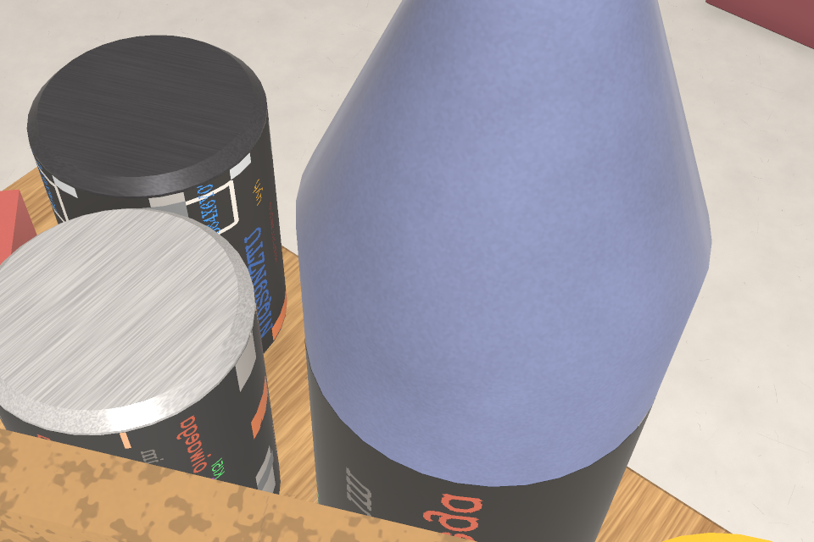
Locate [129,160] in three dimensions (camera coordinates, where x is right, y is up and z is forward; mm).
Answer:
(-82, 33, 295)

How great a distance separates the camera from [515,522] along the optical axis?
7.88 inches

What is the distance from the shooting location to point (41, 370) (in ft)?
0.813

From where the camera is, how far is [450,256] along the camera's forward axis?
152 mm

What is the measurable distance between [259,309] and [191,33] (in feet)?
3.935

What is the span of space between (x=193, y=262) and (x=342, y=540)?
17.5 centimetres

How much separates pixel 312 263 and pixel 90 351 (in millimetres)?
104

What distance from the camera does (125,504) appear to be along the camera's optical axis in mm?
108

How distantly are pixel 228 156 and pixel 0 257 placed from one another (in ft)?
0.408

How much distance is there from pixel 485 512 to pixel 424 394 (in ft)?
0.134

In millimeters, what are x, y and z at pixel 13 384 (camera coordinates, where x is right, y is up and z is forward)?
(-97, -28, 245)

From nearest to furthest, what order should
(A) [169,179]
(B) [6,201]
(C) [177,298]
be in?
1. (C) [177,298]
2. (A) [169,179]
3. (B) [6,201]

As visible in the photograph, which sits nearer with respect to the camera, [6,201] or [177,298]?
[177,298]

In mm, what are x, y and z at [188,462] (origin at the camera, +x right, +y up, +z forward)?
(-58, -51, 266)

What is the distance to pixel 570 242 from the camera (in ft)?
0.489

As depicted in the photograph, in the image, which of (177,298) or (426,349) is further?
(177,298)

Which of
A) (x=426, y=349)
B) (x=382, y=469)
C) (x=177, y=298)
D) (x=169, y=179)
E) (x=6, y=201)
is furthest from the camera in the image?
(x=6, y=201)

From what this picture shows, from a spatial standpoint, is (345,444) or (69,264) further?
(69,264)

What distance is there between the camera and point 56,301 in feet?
0.858

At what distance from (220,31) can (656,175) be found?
4.601 feet

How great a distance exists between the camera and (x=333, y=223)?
0.544 feet

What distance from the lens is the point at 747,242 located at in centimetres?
124.6

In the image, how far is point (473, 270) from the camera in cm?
15.2
